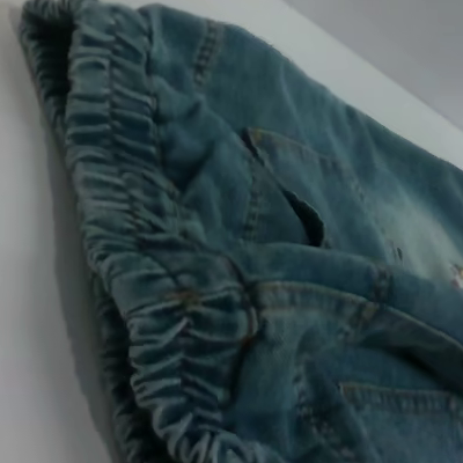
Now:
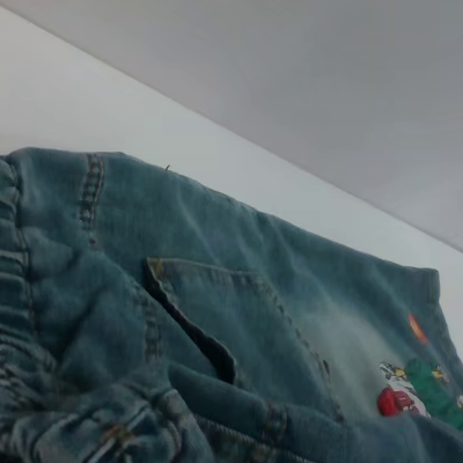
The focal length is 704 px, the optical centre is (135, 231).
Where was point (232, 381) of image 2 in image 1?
[319, 243]
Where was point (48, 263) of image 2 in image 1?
[172, 109]
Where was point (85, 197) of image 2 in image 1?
[199, 60]
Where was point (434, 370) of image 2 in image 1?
out of view
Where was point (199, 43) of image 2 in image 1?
out of view
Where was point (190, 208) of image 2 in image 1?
[288, 88]
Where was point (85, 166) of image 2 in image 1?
[203, 29]
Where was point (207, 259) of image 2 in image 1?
[300, 139]
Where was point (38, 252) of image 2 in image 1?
[165, 98]
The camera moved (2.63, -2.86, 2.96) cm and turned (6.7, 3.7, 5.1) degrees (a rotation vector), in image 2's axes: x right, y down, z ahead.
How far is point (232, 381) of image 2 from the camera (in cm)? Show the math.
In image 1: (319, 243)
Lens distortion: small
Without the rotation = (319, 243) rotated by (-6.7, -3.7, -5.1) degrees = (276, 311)
Parallax in y = 311 - 381 = -70 px
Pixels from centre = 311 - 231 = 80 px
Depth = (focal length * move down - pixels from centre * move ahead) / parallax = (704 * (-2.86) - 80 * 2.96) / (-70) = (-2013.44 - 236.8) / (-70) = -2250.24 / (-70) = 32.1 cm
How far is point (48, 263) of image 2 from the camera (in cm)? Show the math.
In image 1: (172, 109)
Lens distortion: small
Without the rotation = (172, 109) rotated by (-6.7, -3.7, -5.1) degrees = (119, 192)
Parallax in x = 119 - 48 = 71 px
Pixels from centre = 119 - 135 = -16 px
Depth = (focal length * move right - pixels from centre * move ahead) / parallax = (704 * 2.63 - (-16) * 2.96) / 71 = (1851.52 - (-47.36)) / 71 = 1898.88 / 71 = 26.7 cm
